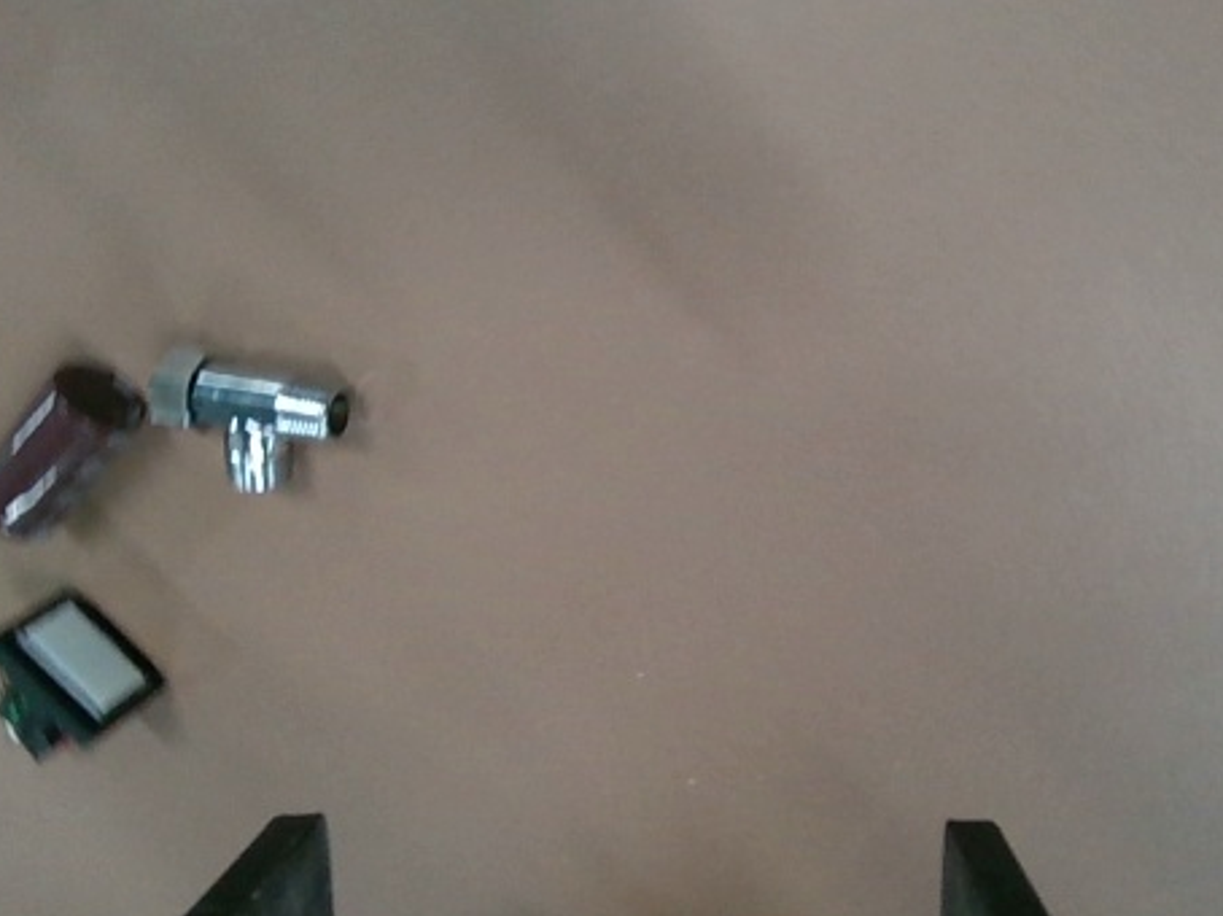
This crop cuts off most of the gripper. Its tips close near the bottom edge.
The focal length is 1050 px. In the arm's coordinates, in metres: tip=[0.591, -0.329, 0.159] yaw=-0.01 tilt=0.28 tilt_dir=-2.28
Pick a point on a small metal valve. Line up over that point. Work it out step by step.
Small metal valve: at (265, 405)
Spot straight below the gripper: (764, 526)
Error right in the picture ≈ -0.151 m
Error up in the picture ≈ 0.038 m
Picture right, in the arm's axes = (cos(yaw), sin(yaw)) = (cos(-0.01), sin(-0.01)) = (1.000, -0.010)
Picture up, in the arm's axes = (-sin(yaw), cos(yaw)) = (0.010, 1.000)
Move = error right × picture right + error up × picture up = -0.151 × (1.000, -0.010) + 0.038 × (0.010, 1.000) = (-0.151, 0.040) m
Goal = tip + move = (0.591, -0.329) + (-0.151, 0.040) = (0.440, -0.289) m
Distance to move = √((-0.151)² + 0.040²) = 0.156 m
Lined up already (within 0.02 m)? 0.156 ≥ 0.02, so no
